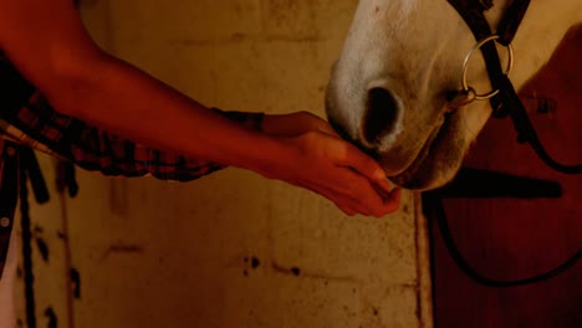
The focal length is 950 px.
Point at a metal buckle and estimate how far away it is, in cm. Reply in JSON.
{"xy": [466, 67], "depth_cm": 109.0}
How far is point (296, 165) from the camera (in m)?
1.01
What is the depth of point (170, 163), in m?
1.20
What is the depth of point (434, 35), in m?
1.09
